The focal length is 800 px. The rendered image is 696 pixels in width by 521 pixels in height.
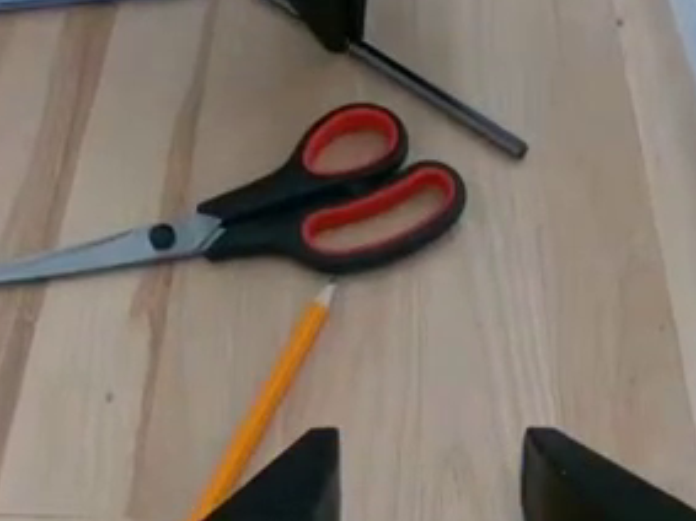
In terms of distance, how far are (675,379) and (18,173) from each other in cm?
26.7

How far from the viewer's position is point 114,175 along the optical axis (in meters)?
0.329

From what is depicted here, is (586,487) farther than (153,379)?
No

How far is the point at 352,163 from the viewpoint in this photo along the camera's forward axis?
0.327 metres

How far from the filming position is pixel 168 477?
0.849ft

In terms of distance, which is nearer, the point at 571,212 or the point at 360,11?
the point at 571,212

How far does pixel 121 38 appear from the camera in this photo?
373 mm

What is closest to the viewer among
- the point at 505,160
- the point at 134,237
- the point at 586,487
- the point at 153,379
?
the point at 586,487

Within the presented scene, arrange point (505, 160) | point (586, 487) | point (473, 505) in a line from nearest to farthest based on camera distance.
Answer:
point (586, 487) → point (473, 505) → point (505, 160)

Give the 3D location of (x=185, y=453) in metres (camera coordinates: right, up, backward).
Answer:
(-0.054, -0.065, -0.263)

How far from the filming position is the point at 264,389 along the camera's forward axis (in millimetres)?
273

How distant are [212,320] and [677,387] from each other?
0.167 meters

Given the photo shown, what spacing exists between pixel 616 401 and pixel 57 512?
191mm

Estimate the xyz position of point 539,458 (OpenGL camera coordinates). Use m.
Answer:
(0.024, -0.024, -0.096)

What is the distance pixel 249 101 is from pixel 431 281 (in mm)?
117

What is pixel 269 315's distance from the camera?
0.960 feet

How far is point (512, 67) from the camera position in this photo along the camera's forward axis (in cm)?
36.1

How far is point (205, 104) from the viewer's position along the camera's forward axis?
1.147ft

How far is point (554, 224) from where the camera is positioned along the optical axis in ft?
1.031

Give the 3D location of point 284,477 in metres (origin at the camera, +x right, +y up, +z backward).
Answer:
(-0.007, -0.024, -0.086)

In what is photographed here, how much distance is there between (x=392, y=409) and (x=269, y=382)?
0.043 metres

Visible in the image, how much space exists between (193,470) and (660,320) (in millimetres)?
175

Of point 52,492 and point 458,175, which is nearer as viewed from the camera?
point 52,492
